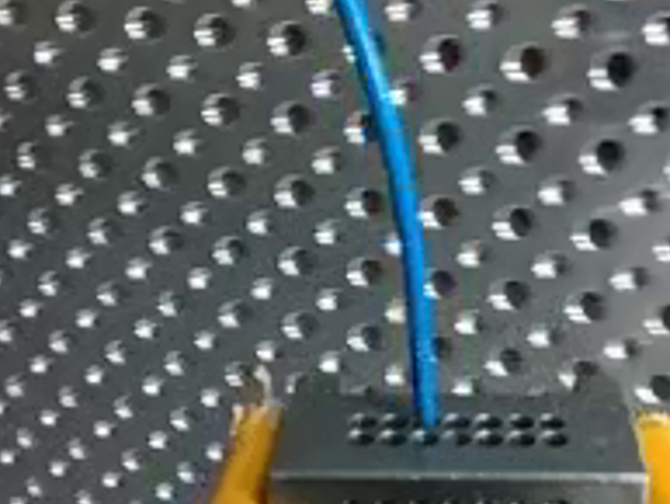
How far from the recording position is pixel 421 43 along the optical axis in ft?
0.815

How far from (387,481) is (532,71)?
0.495 feet

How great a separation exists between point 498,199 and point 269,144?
0.204 ft

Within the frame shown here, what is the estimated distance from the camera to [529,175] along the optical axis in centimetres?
25.1

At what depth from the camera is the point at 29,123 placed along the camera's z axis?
30.4 cm

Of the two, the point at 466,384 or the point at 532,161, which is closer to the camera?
the point at 532,161

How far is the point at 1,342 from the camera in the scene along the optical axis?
346mm

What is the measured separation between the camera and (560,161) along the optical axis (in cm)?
24.7

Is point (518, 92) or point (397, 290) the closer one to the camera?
point (518, 92)

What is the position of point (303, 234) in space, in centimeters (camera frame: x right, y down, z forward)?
(-0.8, -0.5, 28.4)

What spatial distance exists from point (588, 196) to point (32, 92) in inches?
6.18

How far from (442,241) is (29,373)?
0.154 metres

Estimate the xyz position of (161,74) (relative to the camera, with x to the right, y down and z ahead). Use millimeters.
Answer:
(-45, -46, 281)

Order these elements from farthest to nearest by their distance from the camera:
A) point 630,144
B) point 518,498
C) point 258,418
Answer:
point 630,144 > point 258,418 > point 518,498

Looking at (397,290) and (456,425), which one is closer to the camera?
(456,425)

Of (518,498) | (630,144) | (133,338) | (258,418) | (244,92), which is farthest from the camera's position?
(133,338)

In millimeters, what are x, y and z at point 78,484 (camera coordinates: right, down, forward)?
(-86, 79, 361)

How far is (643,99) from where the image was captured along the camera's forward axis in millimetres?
233

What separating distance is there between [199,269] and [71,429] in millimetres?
84

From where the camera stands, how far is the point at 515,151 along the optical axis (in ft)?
0.829

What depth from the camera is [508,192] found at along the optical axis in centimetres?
25.5

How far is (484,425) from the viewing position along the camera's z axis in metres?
0.122

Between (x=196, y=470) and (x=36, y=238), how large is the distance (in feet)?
0.288
